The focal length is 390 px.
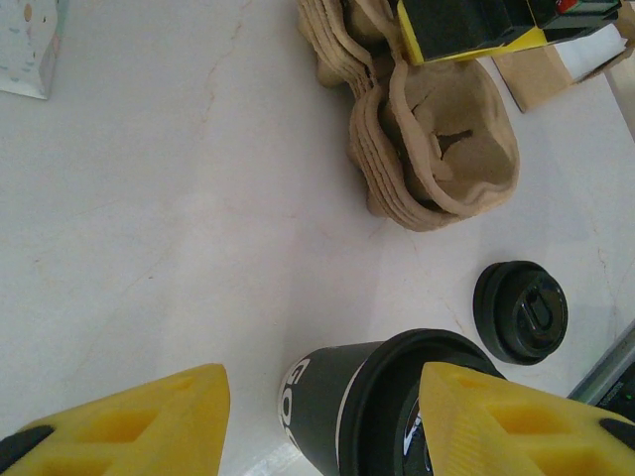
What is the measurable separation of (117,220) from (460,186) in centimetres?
21.6

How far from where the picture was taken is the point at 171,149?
0.241m

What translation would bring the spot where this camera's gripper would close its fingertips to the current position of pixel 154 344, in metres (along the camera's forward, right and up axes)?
(0.122, -0.092, -0.025)

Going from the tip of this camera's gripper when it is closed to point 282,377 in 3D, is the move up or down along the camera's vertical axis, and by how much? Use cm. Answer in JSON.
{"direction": "down", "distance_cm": 5.3}

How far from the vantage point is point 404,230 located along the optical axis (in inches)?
12.33

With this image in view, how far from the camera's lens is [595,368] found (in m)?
0.392

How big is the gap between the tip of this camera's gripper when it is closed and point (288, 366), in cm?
16.3

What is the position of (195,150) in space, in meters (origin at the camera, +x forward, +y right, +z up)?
(0.248, -0.078, 0.056)

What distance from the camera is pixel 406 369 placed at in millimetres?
151

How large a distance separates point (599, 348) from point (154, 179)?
0.452m

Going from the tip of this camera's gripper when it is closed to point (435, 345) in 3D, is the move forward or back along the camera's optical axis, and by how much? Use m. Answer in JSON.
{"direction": "forward", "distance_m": 0.070}

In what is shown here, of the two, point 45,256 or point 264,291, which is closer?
point 45,256

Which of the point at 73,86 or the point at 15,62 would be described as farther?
the point at 73,86

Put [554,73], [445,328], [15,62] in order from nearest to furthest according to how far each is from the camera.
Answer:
[15,62] < [445,328] < [554,73]

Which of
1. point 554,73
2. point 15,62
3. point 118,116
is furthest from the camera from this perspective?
point 554,73

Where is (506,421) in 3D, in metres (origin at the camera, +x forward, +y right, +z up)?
(0.071, 0.035, -0.034)

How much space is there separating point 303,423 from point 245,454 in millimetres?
59

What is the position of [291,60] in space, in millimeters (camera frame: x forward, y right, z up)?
(296, -20, 134)

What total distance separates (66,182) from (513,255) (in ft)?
1.188

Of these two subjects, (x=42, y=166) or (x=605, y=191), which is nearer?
(x=42, y=166)

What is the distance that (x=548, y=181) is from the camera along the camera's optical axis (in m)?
0.419

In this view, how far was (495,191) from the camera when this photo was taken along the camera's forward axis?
0.247 meters

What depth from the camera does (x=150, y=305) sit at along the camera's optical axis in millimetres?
218

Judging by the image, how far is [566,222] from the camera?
420 millimetres

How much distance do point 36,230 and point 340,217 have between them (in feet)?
0.608

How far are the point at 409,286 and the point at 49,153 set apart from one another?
0.825 feet

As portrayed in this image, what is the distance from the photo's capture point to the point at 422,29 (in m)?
0.195
